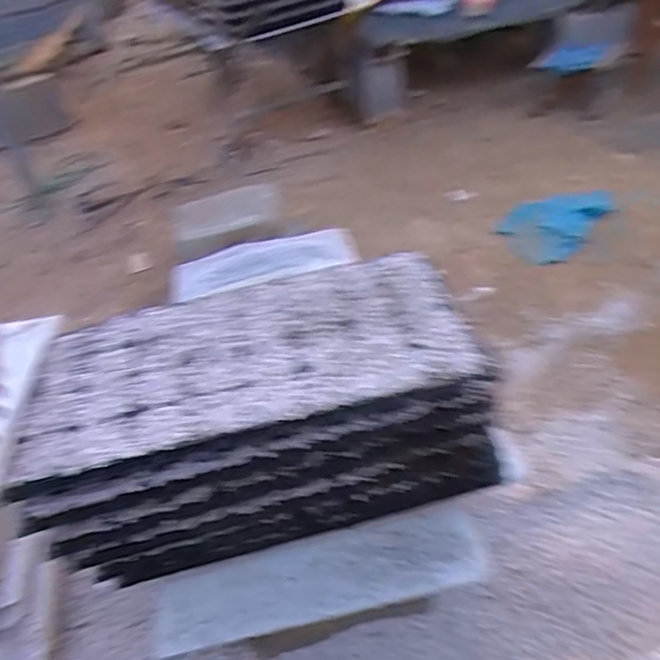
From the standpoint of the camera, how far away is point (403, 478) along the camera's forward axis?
633 mm

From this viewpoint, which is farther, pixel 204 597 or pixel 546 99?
pixel 546 99

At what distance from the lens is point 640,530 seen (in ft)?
2.587

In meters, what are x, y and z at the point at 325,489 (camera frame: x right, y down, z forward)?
(-0.005, 0.175, 0.611)

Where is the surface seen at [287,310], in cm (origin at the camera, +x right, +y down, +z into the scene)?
(-4.9, -2.2, 65.3)

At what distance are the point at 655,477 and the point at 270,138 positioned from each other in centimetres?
179.4

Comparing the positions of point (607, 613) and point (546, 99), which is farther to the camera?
point (546, 99)

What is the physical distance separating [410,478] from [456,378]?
0.520 feet

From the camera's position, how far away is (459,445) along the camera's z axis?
2.029 ft

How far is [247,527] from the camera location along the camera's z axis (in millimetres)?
624

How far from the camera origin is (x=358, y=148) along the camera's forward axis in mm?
1963

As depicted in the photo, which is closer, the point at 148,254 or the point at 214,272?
the point at 214,272

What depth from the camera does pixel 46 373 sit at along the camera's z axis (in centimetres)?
63.4

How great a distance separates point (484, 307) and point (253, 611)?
0.795 m

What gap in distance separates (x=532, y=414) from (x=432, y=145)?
1.069 meters

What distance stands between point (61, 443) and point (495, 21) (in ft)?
6.317

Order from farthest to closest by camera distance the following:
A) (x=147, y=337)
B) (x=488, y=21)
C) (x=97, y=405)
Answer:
(x=488, y=21)
(x=147, y=337)
(x=97, y=405)

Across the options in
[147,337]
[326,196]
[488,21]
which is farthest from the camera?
[488,21]

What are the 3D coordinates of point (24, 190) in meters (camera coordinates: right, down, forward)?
(-1.170, -0.535, 2.152)

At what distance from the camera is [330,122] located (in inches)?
85.13

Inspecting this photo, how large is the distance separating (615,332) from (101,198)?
1.741m

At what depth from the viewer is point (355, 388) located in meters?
0.537

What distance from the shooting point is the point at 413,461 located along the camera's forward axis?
0.620 meters
